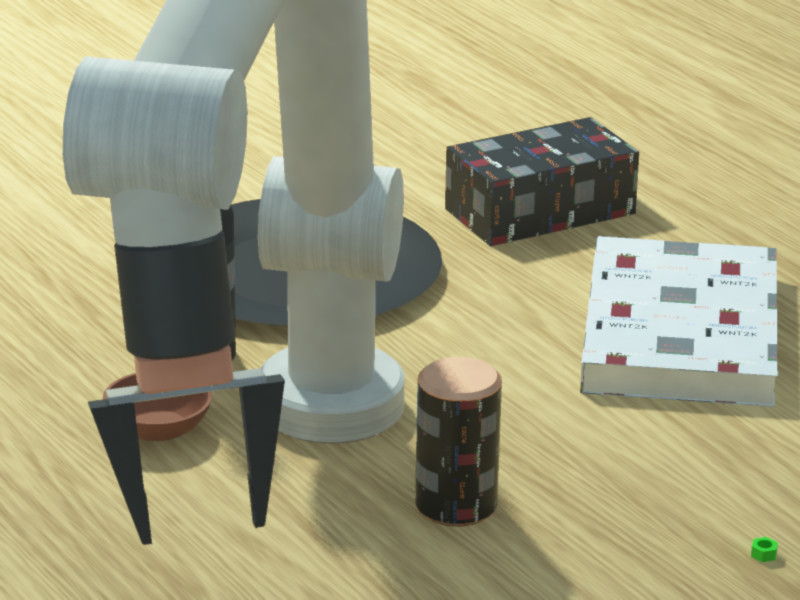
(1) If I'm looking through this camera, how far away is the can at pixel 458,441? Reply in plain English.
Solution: Seen from the camera, the can at pixel 458,441 lies at a depth of 2.14 meters.
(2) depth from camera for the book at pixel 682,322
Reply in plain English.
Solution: The book at pixel 682,322 is at a depth of 2.42 meters.
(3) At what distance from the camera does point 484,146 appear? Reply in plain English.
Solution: Point 484,146 lies at roughly 2.66 meters from the camera.
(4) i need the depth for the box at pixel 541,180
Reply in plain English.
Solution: Looking through the camera, the box at pixel 541,180 is about 2.61 meters away.
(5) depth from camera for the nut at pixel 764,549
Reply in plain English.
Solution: The nut at pixel 764,549 sits 2.14 meters from the camera.
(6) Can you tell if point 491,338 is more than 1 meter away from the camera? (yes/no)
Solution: yes
